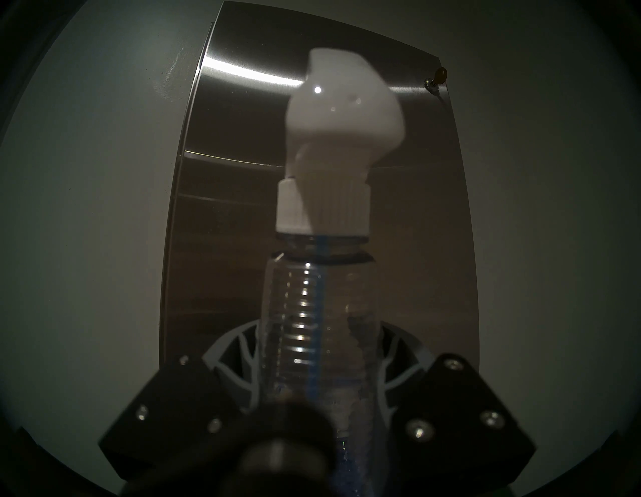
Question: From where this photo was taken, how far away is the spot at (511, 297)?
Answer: roughly 350 mm

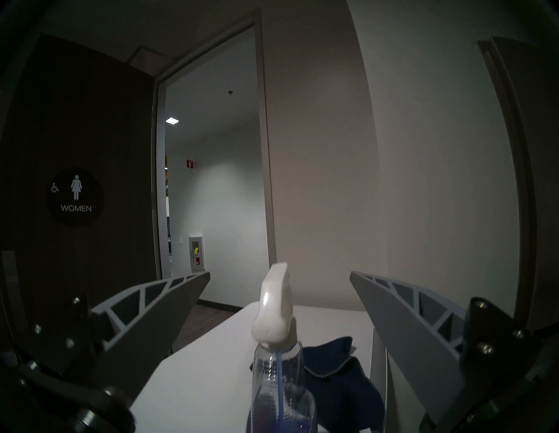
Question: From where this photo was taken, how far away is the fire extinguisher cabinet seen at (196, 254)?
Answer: roughly 3355 mm

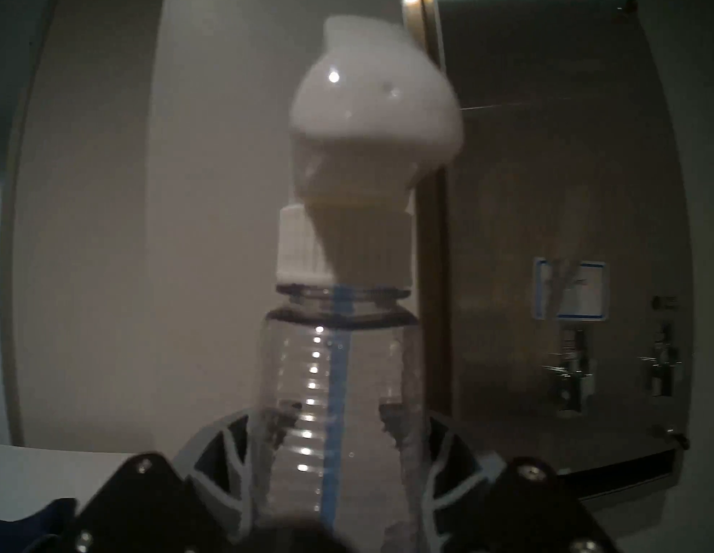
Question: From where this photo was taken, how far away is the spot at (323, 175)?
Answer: roughly 86 mm

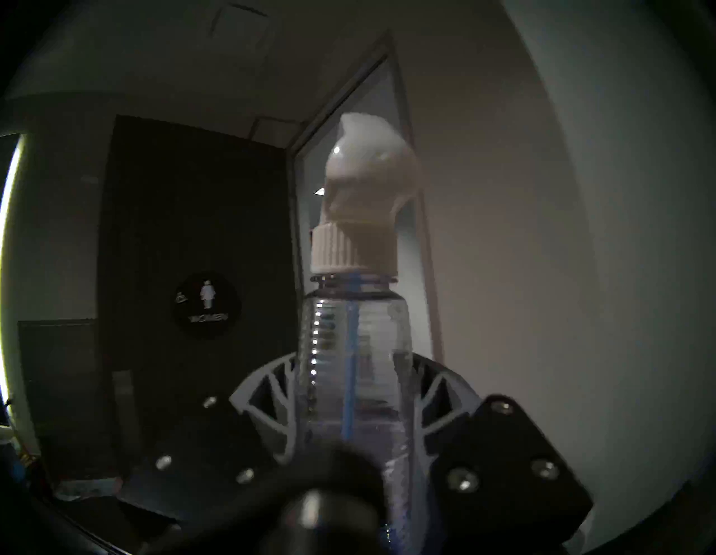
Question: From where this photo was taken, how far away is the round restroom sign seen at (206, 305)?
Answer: roughly 1162 mm

